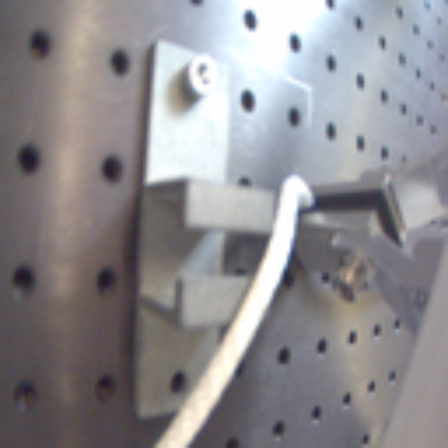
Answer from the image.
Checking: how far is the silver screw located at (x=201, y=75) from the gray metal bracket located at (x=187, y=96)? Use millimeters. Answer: 7
